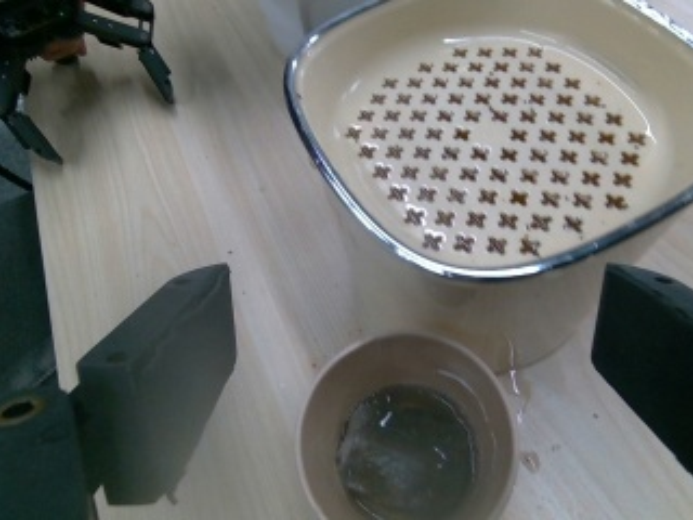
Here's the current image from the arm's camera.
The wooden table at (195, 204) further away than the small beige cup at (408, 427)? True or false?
true
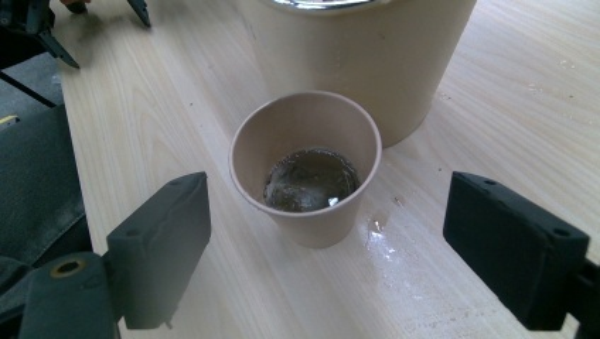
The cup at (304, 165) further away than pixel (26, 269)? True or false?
false
